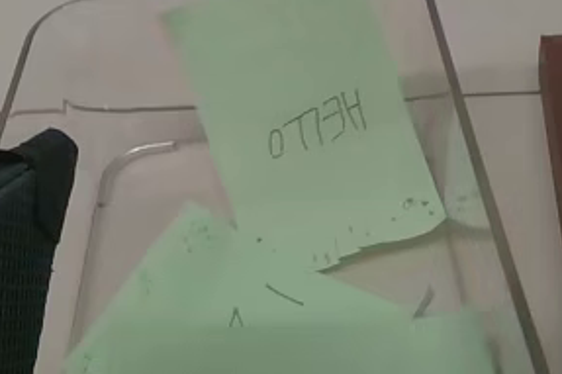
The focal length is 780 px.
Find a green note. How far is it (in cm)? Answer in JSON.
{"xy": [308, 112], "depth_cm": 20.6}
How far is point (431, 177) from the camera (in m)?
0.204
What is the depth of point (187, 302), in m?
0.193
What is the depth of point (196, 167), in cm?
23.3
